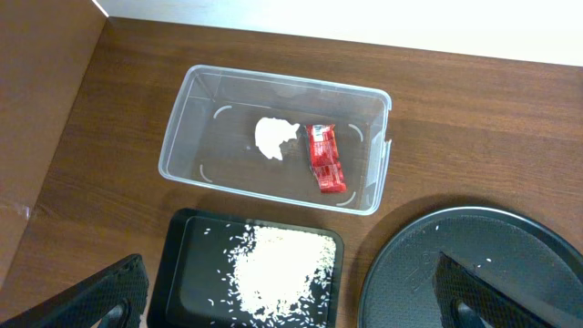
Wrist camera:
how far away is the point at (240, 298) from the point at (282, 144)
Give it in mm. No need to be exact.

Between the point at (282, 144) and the point at (240, 298), the distance is 260 millimeters.

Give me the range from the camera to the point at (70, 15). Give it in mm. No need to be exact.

The point at (70, 15) is at a depth of 548 millimeters.

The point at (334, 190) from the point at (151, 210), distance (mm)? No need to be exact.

A straight line from the point at (334, 190) to the point at (151, 210) would be 316 millimeters long.

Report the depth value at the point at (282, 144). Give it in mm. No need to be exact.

From where the picture was taken, the point at (282, 144) is about 524 millimeters away.

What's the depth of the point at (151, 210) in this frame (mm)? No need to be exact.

The range from the camera to the point at (151, 210) is 509 millimeters.

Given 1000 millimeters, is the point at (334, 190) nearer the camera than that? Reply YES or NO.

YES

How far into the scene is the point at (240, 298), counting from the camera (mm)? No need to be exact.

Looking through the camera, the point at (240, 298) is about 459 millimeters away.

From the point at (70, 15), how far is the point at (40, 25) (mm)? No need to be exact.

As the crow flies, the point at (70, 15) to the point at (40, 25) is 70 millimeters.

